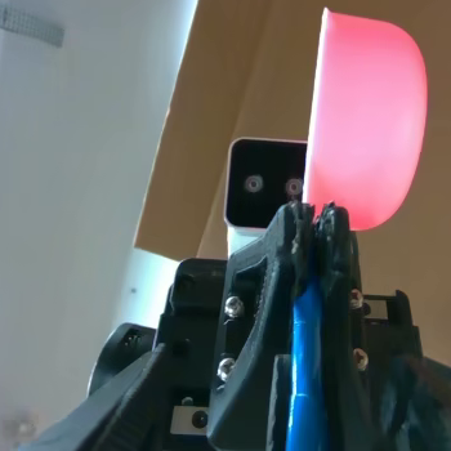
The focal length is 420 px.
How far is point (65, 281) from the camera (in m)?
2.293
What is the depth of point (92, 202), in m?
2.178
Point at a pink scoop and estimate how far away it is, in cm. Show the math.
Pixel: (367, 123)
Opposite edges: (310, 116), (423, 128)
Span in pixels = √((423 − 310)² + (128 − 116)²) = 114 px
Physical span ≈ 3.0 cm
Depth = focal length × physical span ÷ span in pixels = 420 × 3.0 ÷ 114 = 11.1 cm
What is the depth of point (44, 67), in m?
2.032
